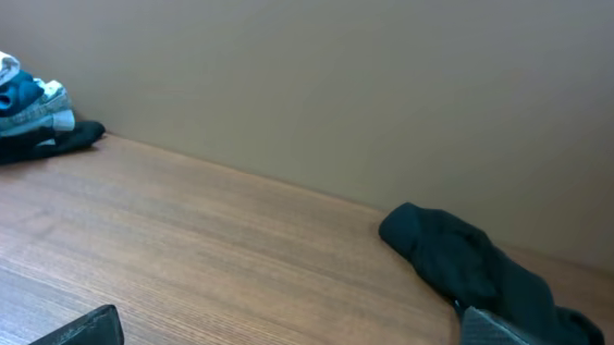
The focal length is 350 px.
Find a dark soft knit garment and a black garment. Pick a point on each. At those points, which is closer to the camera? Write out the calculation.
Dark soft knit garment: pixel (453, 256), depth ~ 44.6 cm
Black garment: pixel (9, 150), depth ~ 53.1 cm
Comparison: 44.6 < 53.1
Closer to the camera: dark soft knit garment
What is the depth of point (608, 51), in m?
0.446
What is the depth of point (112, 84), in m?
0.665
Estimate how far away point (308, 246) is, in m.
0.477
